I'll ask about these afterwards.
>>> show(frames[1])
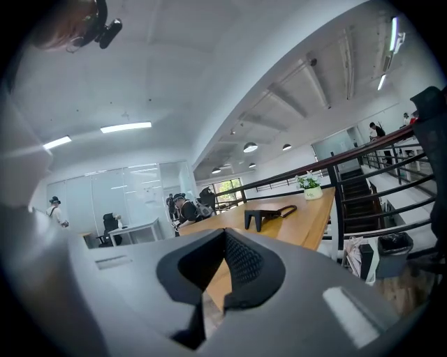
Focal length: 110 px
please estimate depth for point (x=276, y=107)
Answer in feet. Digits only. 11.9
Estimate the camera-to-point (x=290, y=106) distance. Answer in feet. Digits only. 11.8
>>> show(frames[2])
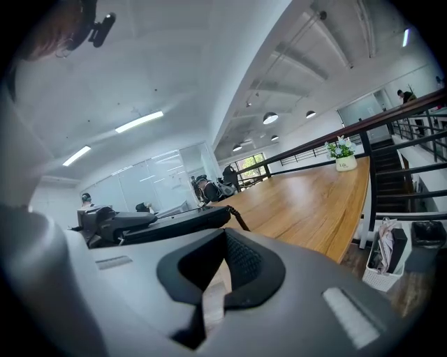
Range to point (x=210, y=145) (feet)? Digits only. 11.7
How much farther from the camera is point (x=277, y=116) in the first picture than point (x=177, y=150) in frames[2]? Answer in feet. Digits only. 3.3
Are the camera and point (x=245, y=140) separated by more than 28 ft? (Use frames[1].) no
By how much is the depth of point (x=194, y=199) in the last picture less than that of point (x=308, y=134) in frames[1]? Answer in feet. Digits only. 4.4
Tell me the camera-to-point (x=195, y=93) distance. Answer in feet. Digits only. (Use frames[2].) 8.4
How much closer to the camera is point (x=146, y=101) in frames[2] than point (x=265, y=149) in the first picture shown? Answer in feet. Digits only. 15.0
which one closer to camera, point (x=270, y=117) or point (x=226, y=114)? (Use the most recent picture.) point (x=226, y=114)
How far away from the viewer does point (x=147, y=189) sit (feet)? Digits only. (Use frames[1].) 9.0
